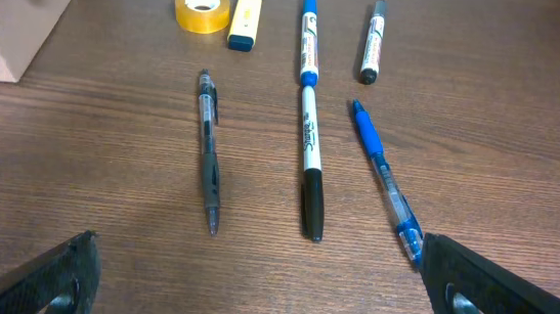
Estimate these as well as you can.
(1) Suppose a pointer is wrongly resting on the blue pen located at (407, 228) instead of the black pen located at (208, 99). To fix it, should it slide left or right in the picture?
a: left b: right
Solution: a
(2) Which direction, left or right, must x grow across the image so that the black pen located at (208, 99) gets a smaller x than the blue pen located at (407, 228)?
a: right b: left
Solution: a
